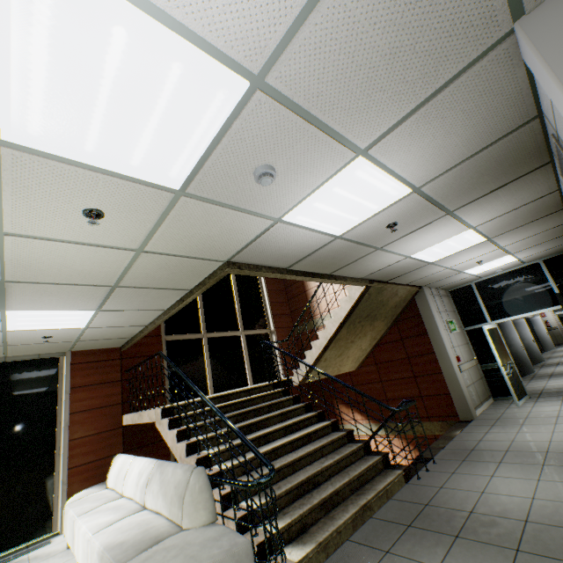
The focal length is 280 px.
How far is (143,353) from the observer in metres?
7.12

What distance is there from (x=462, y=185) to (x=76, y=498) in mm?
7397

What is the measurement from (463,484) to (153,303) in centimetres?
505

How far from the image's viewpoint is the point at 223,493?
10.8 ft

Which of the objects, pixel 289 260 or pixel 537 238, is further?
pixel 537 238

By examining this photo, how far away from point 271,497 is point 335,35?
3.49m

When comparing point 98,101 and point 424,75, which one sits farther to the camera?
point 424,75

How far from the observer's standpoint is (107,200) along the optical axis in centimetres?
206

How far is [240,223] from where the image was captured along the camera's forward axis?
2732 mm

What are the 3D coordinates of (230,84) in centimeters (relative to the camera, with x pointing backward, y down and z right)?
(-146, -102, -26)

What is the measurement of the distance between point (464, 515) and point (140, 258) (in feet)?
14.8

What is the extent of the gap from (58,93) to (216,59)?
764 millimetres

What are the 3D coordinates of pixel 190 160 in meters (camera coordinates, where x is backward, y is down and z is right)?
(-1.87, -0.80, -0.61)

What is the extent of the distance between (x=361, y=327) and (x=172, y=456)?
5477mm

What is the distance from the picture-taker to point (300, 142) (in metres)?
1.92

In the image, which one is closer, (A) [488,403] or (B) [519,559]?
(B) [519,559]

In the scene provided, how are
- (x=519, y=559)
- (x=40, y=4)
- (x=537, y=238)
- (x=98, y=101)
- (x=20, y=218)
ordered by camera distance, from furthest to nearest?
1. (x=537, y=238)
2. (x=519, y=559)
3. (x=20, y=218)
4. (x=98, y=101)
5. (x=40, y=4)

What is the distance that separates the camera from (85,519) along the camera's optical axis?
373cm

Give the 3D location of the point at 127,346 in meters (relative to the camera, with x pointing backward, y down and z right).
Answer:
(-6.47, 1.49, -3.55)

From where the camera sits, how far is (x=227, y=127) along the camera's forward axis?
5.61 feet

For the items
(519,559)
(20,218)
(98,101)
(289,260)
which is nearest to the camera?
(98,101)

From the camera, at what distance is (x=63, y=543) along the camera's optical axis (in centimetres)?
468

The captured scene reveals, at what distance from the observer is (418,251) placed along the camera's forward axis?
465cm
